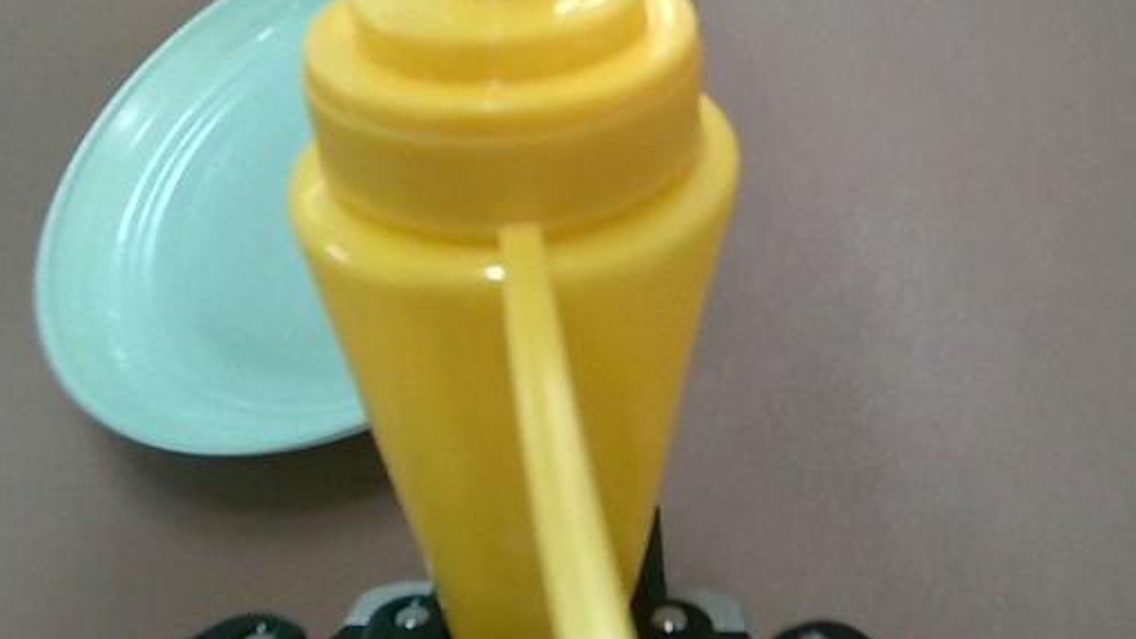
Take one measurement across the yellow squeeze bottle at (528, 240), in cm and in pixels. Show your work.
Physical size ~ 4.6 cm
Edges: (292, 216), (713, 259)
Apparent size = sqrt((713 - 292)**2 + (259 - 216)**2) = 423 px
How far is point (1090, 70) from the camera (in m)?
0.242
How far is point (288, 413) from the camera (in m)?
0.230
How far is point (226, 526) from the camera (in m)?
0.235
